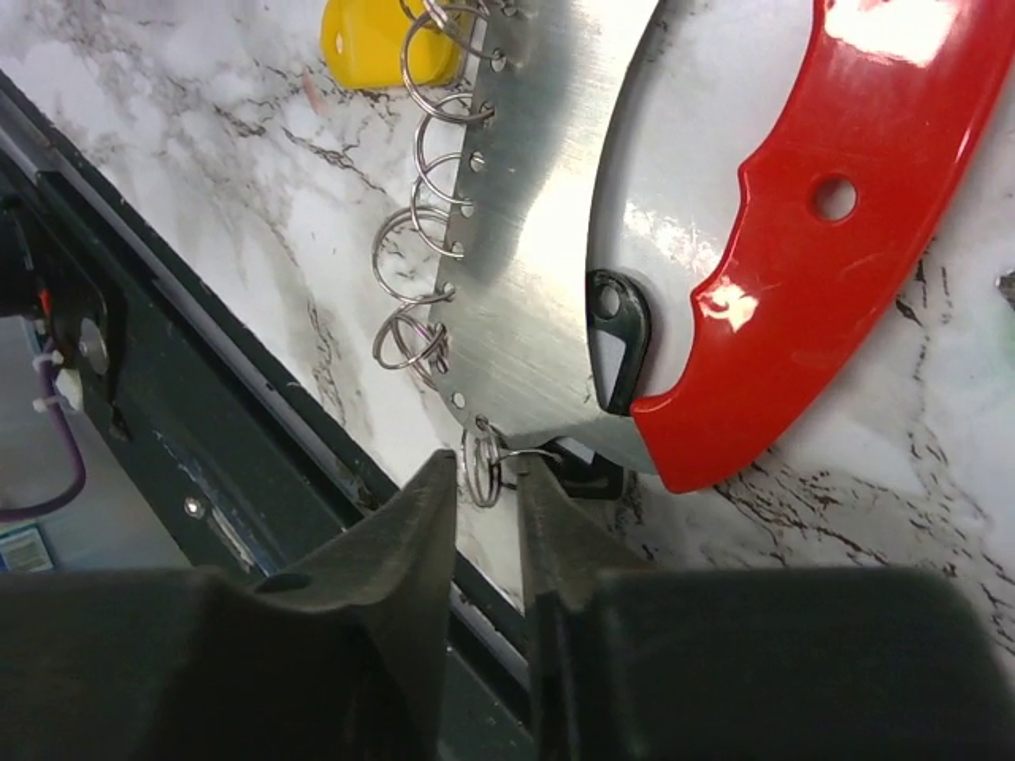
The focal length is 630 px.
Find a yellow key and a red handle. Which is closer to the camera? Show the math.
Yellow key: pixel (365, 32), depth ~ 14.6 cm
Red handle: pixel (900, 78), depth ~ 8.4 cm
Compare the depths: 8.4 < 14.6
Closer: red handle
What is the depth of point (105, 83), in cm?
25.3
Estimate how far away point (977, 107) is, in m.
0.080
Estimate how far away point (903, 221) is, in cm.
8.8
